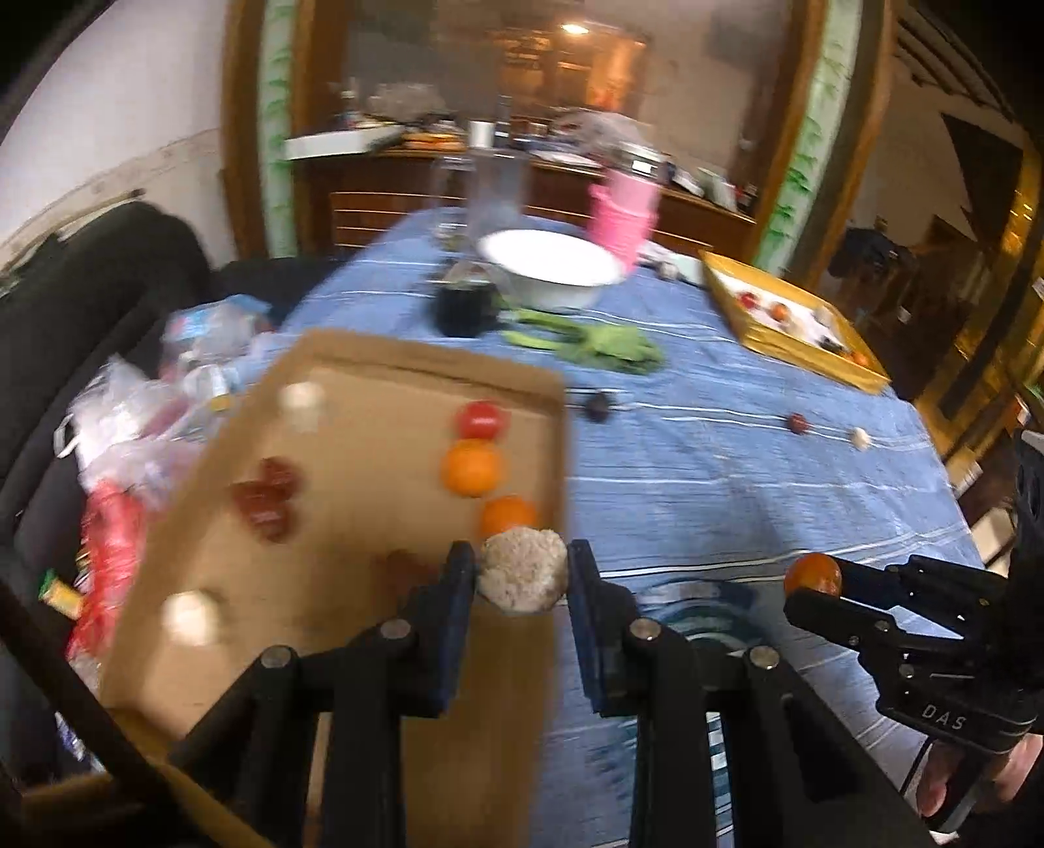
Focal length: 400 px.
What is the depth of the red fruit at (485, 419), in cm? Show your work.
Real size ≈ 3.1 cm
Edges: (457, 418), (507, 421)
Apparent size = √((507 − 457)² + (421 − 418)²) = 50 px
Distance = focal length × real size / apparent size = 400 × 3.1 / 50 = 24.8 cm
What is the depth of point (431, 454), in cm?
25.1
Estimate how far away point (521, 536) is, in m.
0.118
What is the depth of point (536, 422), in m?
0.287
